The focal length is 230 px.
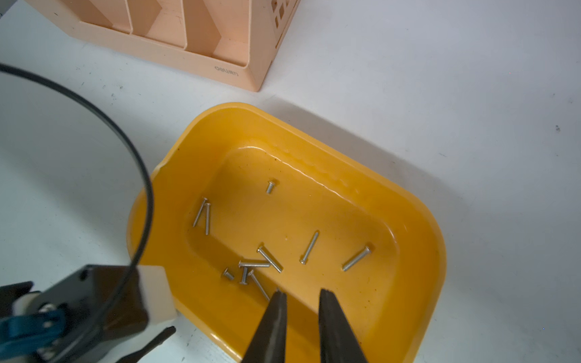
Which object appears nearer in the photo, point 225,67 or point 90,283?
point 90,283

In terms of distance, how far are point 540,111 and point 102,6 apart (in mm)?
547

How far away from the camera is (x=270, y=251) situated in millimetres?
241

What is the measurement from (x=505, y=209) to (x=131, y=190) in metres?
0.414

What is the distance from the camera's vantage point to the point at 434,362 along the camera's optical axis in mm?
204

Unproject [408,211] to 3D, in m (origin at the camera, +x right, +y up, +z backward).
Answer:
(0.099, -0.023, -0.188)

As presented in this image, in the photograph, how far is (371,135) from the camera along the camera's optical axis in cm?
26.0

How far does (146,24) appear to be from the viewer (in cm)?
29.6

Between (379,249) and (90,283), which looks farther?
(379,249)

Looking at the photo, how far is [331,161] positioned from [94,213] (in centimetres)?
28.4

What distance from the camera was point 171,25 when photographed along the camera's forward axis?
30.6 centimetres

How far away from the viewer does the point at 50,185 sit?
0.294 meters

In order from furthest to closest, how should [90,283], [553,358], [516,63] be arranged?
[516,63], [553,358], [90,283]

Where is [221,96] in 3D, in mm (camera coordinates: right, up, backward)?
(-89, 104, -295)

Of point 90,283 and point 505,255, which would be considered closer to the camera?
point 90,283

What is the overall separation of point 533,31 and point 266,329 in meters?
0.426

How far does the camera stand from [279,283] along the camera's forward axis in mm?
232

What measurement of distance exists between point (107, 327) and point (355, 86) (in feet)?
0.965

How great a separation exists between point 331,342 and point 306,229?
17.2 cm

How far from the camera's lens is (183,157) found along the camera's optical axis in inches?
9.20

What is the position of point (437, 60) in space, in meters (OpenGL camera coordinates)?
(0.183, 0.141, -0.273)

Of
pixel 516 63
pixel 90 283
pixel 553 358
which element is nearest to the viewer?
pixel 90 283

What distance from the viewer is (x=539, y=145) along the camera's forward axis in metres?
0.236
